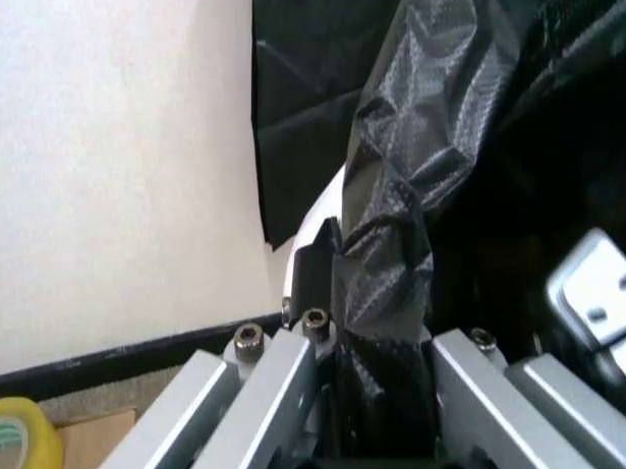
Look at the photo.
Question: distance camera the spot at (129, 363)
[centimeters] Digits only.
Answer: 49.6

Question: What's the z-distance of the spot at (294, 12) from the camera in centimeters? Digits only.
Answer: 28.0

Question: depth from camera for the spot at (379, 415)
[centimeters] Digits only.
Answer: 8.3

